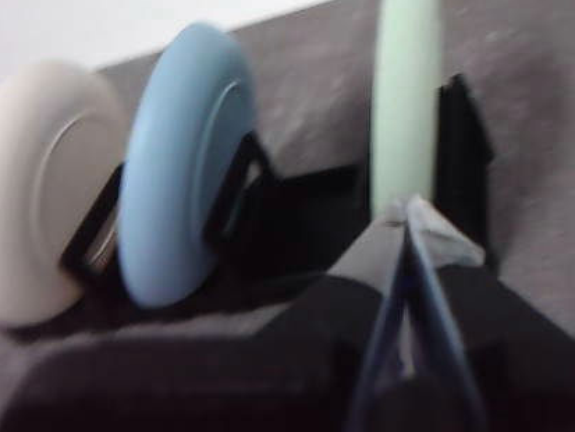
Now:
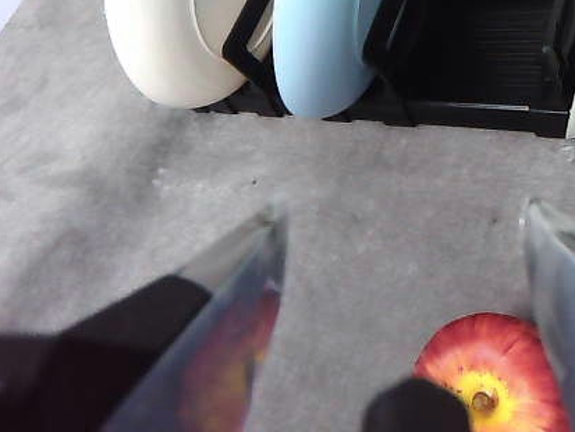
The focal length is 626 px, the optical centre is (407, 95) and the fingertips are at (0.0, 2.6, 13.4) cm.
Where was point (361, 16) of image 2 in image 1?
[199, 205]
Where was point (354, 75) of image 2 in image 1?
[195, 262]
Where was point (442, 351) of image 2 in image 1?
out of view
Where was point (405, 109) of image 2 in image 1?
[245, 294]
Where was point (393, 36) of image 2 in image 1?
[230, 226]
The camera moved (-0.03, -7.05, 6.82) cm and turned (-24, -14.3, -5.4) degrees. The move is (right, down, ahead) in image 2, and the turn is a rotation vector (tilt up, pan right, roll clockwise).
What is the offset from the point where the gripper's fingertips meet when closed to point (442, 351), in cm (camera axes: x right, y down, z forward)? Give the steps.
Same point in image 1: out of view, so can't triangulate
Depth ≈ 26.1 cm
Right of the camera = (x - centre x) × depth / focal length = (442 - 407) × 26.1 / 626 = 1.5 cm
Down from the camera = (y - centre y) × depth / focal length = (351 - 95) × 26.1 / 626 = 10.7 cm
Offset = (right, down, depth) - fingertips = (1.5, 10.7, 26.1) - (0.0, 2.6, 13.4) = (1.5, 8.1, 12.7) cm
Between the fingers? no
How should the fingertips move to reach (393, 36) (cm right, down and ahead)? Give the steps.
Same point in image 1: (230, 226)
Lens distortion: small
Corrected for the turn = (230, 226) rotated by (24, 14.3, 5.4) degrees = (393, -51)
Parallax in y = -51 - 36 = -87 px
Pixels from centre = -51 - 95 = -146 px
Depth = (focal length × move down - pixels from centre × move ahead) / parallax = (626 × (-7.05) - (-146) × 6.82) / (-87) = (-4413.3 - (-995.72)) / (-87) = -3417.58 / (-87) = 39.3 cm
Right of the camera = (x - centre x) × depth / focal length = (393 - 407) × 39.3 / 626 = -0.9 cm
Down from the camera = (y - centre y) × depth / focal length = (36 - 95) × 39.3 / 626 = -3.7 cm
Offset = (right, down, depth) - fingertips = (-0.9, -3.7, 39.3) - (0.0, 2.6, 13.4) = (-0.9, -6.3, 25.9) cm
Between the fingers? no
